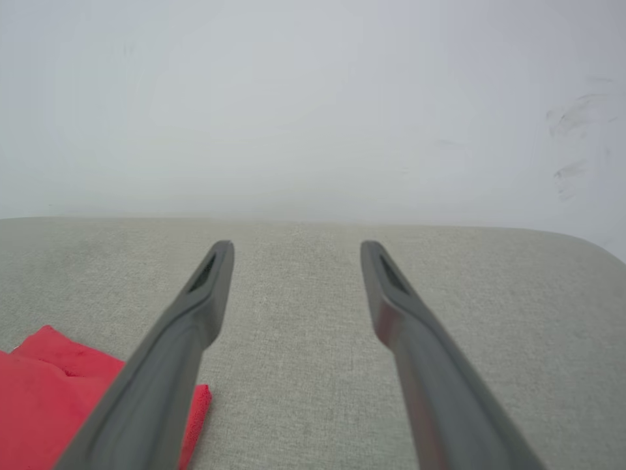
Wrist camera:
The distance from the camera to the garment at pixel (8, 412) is 0.211m.
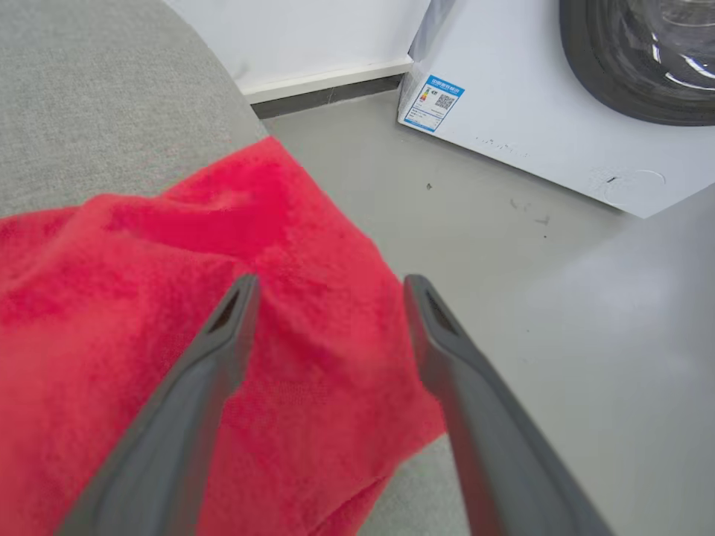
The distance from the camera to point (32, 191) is 0.137m.
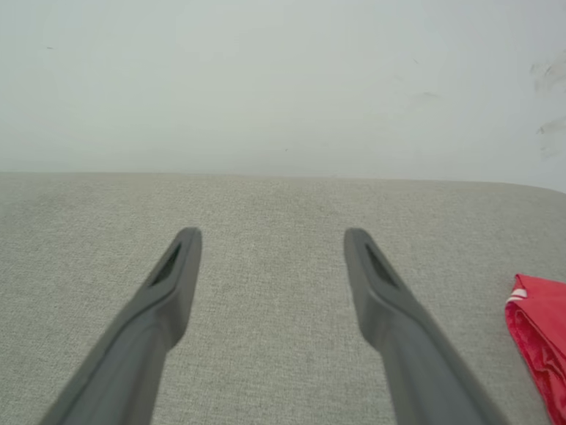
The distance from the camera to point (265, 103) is 0.631m.
